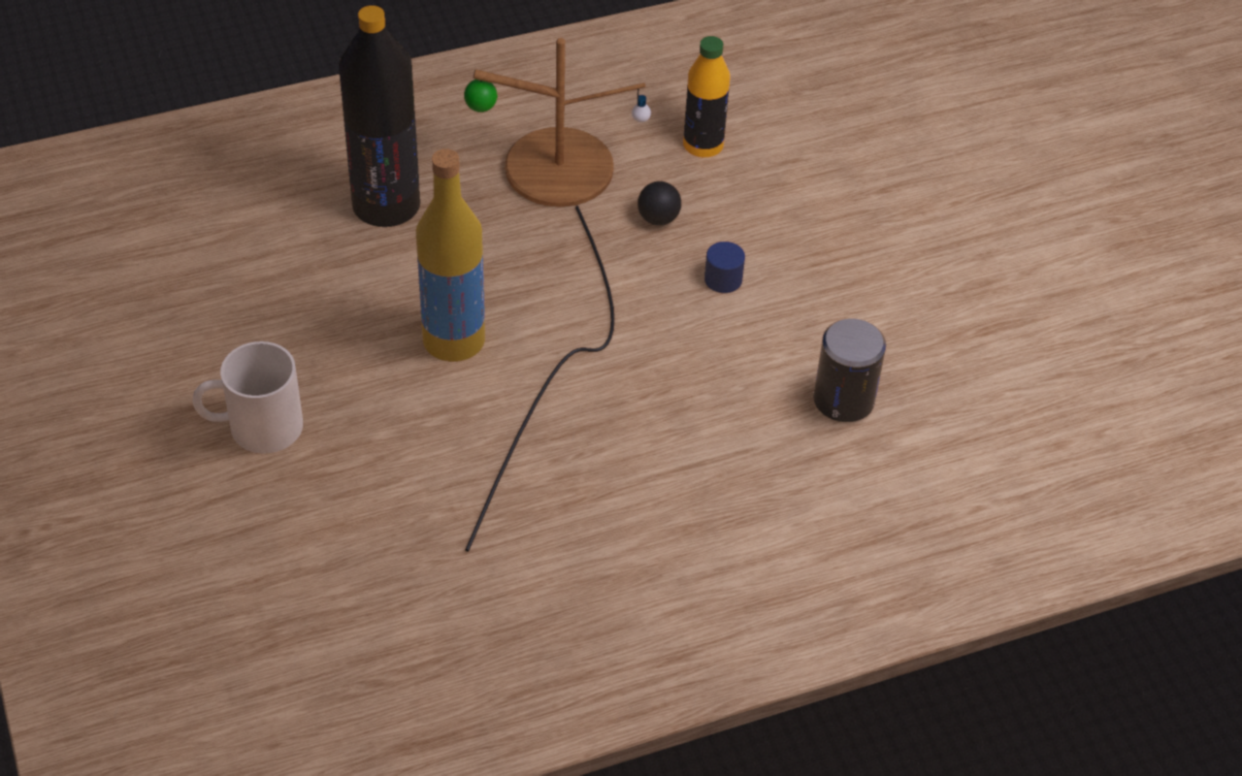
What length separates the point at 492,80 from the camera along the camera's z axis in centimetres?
258.4

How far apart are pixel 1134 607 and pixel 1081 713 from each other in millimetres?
226

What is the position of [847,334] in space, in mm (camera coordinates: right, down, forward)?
(262, -62, 2393)

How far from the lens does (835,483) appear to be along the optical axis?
2391mm

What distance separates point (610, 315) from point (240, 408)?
1.569 ft

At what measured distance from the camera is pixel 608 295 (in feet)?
8.41

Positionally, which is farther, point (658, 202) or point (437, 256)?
point (658, 202)

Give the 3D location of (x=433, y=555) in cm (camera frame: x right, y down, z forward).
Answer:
(-20.9, 18.7, 230.9)

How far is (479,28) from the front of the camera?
13.570ft

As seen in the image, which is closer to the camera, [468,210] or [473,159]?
[468,210]

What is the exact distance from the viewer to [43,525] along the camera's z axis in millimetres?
2319

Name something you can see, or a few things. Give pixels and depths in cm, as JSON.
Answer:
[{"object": "mug", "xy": [251, 412], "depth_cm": 233.7}]

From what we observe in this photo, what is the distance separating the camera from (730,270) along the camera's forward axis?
2.54 meters

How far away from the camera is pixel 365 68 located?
2.45 metres

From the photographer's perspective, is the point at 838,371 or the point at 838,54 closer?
the point at 838,371

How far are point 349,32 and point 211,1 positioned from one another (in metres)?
0.30

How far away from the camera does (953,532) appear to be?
92.58 inches

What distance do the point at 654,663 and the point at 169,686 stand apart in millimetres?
515
